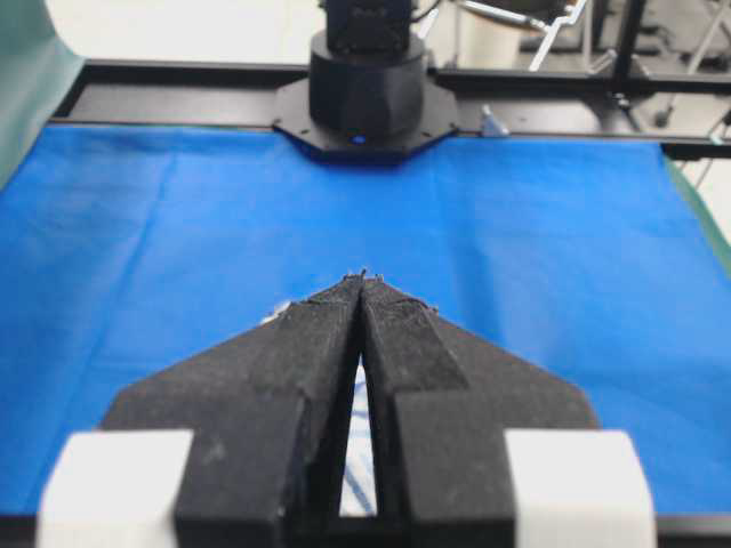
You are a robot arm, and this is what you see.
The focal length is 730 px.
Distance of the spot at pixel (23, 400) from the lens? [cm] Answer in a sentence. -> The estimated depth of the spot at pixel (23, 400) from the camera is 9.3 centimetres.
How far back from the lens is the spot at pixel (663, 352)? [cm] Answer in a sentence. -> The distance between the lens and the spot at pixel (663, 352) is 10.8 centimetres.
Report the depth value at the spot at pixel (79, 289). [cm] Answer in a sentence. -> The spot at pixel (79, 289) sits 60.4 centimetres from the camera.
